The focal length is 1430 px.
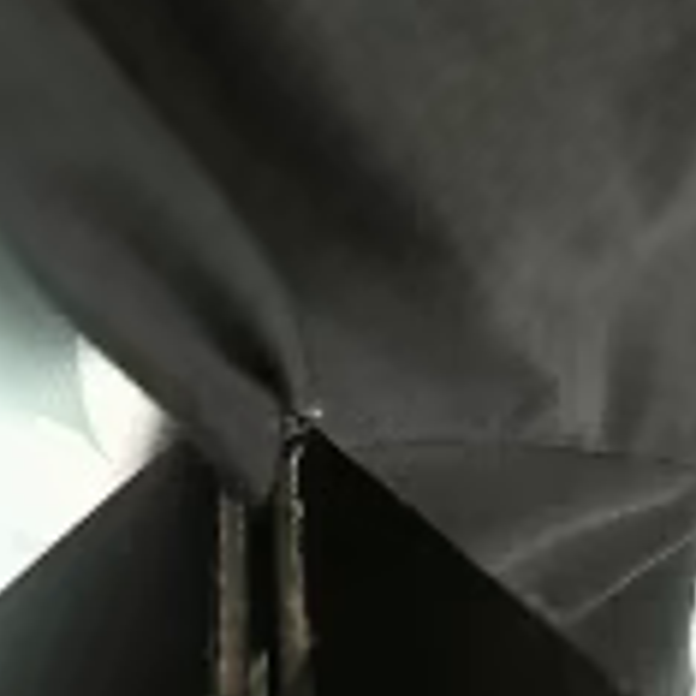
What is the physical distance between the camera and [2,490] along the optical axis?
0.179 metres

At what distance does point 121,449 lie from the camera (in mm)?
189

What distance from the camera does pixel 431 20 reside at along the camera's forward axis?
0.188 m

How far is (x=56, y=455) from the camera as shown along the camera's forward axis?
0.182m

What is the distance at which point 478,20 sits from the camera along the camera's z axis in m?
0.195
